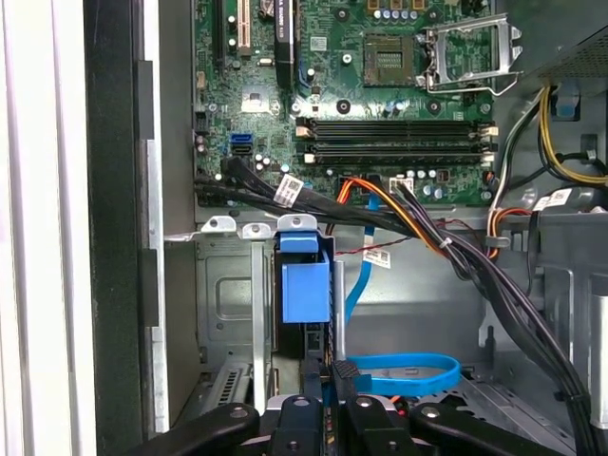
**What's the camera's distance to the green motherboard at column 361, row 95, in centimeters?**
30.8

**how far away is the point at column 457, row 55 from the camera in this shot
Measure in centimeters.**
31.0

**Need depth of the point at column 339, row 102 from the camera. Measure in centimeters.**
30.7

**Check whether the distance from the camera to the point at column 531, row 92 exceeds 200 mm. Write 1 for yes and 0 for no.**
1

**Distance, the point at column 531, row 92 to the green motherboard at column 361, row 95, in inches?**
5.7

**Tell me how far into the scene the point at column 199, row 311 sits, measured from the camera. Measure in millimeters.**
317

